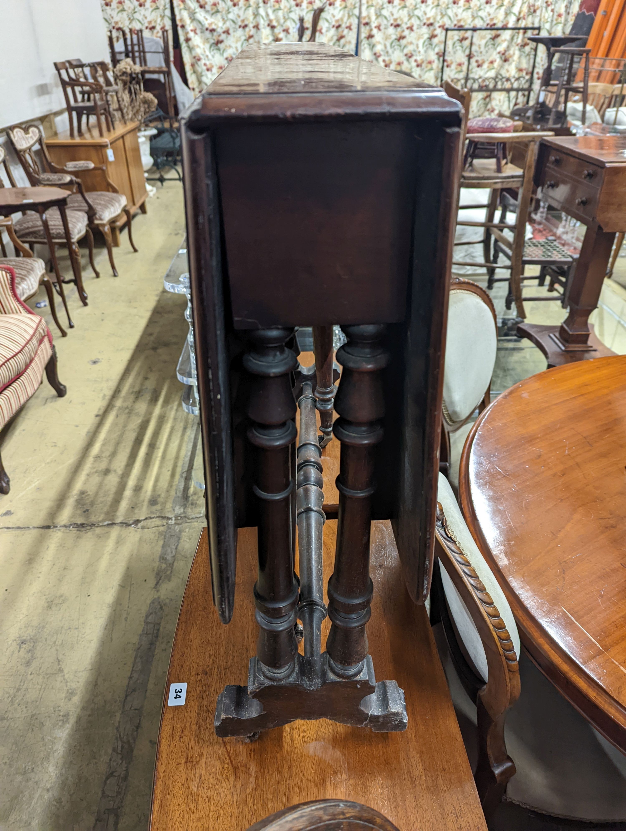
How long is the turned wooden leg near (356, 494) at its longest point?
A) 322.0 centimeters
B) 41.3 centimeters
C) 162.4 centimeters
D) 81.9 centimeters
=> B) 41.3 centimeters
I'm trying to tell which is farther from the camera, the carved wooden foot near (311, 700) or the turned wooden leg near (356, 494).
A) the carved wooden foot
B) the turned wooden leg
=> A) the carved wooden foot
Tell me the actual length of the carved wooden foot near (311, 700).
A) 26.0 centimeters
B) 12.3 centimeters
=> A) 26.0 centimeters
